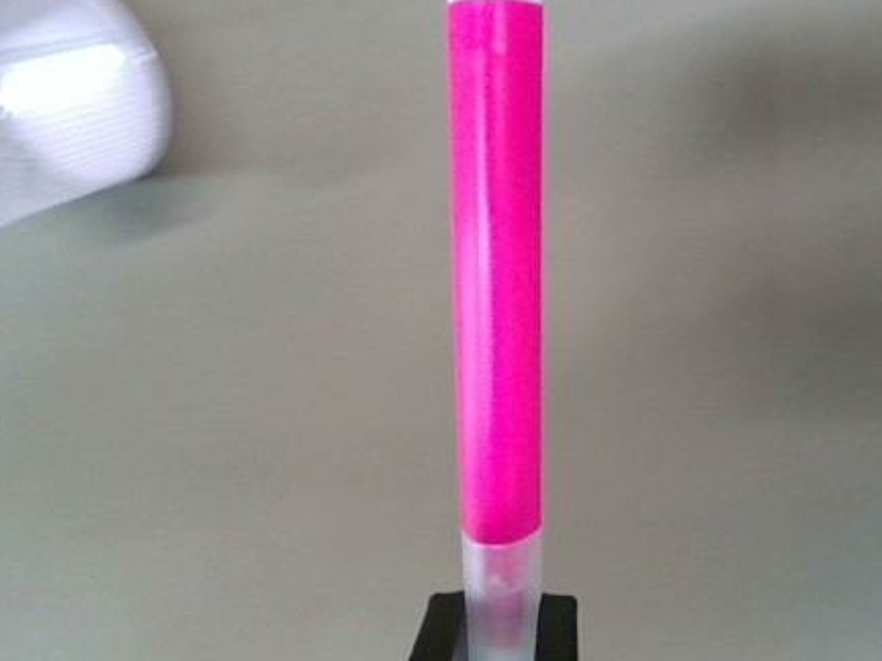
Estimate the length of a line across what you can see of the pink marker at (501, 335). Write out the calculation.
Real span: about 1.4 cm
Endpoints: (455, 335), (539, 335)
Span in pixels = 539 - 455 = 84 px
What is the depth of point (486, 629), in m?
0.149
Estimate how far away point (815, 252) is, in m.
0.257
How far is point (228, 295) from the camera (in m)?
0.337
